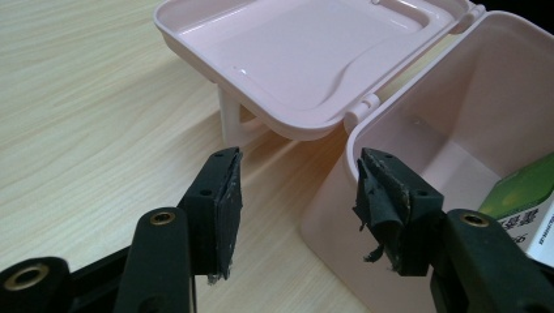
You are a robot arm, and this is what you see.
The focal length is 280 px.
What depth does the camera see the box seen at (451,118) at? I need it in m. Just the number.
0.30
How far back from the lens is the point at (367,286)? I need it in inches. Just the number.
8
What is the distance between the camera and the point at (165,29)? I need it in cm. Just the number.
19
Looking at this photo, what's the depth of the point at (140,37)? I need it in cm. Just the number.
32
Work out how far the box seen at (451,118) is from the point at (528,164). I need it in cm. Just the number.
8
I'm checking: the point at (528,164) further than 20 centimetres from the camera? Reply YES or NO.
YES
